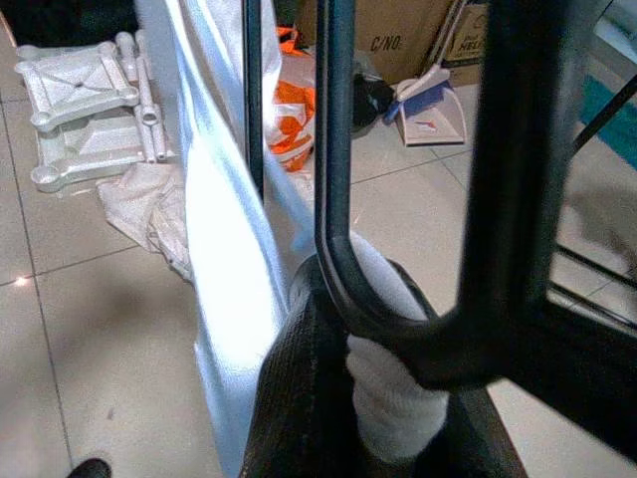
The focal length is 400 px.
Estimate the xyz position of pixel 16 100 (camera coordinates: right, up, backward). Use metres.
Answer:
(-0.813, 0.364, -1.076)

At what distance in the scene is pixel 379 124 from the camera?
4.256 feet

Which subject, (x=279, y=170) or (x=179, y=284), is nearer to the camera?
(x=279, y=170)

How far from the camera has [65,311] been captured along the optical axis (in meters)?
0.800

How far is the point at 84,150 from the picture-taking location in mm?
1002

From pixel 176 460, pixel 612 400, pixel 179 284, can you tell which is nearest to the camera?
pixel 612 400

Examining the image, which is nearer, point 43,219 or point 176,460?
point 176,460

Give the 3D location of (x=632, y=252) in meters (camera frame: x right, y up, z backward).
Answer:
(0.921, -0.050, -1.167)

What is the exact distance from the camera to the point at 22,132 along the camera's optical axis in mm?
1018

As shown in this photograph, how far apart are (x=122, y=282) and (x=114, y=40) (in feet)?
2.583

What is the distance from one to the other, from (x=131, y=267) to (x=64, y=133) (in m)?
0.436

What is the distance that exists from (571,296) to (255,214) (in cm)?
114.7

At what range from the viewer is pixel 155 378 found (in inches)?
30.11

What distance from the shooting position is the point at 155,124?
3.365 ft

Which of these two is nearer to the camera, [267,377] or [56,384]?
[267,377]

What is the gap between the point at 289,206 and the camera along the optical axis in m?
0.121

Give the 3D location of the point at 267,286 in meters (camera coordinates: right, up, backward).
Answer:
(-0.014, -0.014, -0.109)

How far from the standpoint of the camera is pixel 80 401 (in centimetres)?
72.0

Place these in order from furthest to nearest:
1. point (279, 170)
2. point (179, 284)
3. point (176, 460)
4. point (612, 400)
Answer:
1. point (179, 284)
2. point (176, 460)
3. point (279, 170)
4. point (612, 400)

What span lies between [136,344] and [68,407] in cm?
14.9

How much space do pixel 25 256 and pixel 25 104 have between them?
489 mm

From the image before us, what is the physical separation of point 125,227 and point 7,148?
1.280 feet

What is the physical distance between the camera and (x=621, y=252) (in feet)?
3.808
